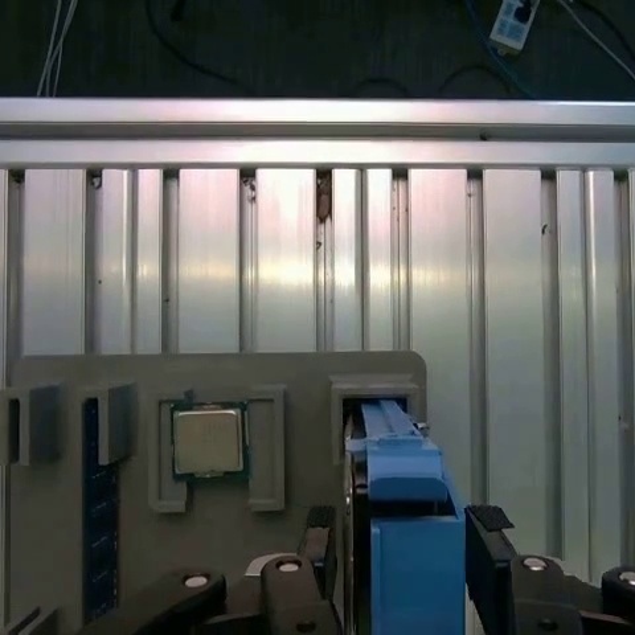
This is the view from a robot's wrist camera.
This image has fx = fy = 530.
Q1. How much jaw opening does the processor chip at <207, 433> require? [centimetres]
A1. 3.3 cm.

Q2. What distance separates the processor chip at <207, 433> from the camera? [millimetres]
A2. 249 mm.

